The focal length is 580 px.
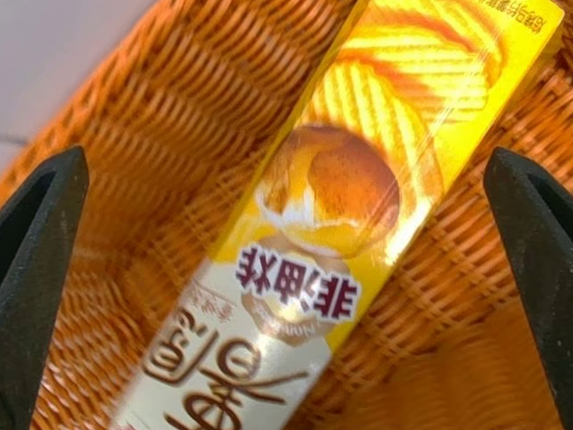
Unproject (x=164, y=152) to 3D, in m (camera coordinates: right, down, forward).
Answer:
(-0.055, -0.028, 0.253)

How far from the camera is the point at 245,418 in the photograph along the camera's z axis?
0.688ft

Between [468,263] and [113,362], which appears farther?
[113,362]

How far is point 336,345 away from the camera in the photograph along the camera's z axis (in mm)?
203

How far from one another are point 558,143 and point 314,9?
0.358 ft

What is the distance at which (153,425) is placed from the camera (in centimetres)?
22.0

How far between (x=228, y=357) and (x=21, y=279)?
140 millimetres

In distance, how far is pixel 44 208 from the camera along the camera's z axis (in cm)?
9.4

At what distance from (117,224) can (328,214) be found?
4.78 inches

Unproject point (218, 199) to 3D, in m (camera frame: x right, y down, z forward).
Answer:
(-0.034, -0.008, 0.283)

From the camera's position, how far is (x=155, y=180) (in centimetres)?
26.3

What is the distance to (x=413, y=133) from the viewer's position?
0.195 metres

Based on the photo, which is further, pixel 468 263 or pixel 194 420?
pixel 468 263

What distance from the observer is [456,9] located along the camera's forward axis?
7.54 inches

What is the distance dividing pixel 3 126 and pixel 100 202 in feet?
0.183

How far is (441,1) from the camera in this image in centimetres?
19.3

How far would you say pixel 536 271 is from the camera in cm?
10.4

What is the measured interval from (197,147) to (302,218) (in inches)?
3.12

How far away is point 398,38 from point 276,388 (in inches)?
5.07

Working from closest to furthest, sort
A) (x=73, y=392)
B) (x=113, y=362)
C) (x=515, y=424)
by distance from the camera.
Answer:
(x=515, y=424) → (x=73, y=392) → (x=113, y=362)

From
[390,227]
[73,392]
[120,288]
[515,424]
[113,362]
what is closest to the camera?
[515,424]

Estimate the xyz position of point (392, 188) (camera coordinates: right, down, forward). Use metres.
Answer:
(0.035, -0.009, 0.196)

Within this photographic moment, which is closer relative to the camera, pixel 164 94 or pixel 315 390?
pixel 164 94
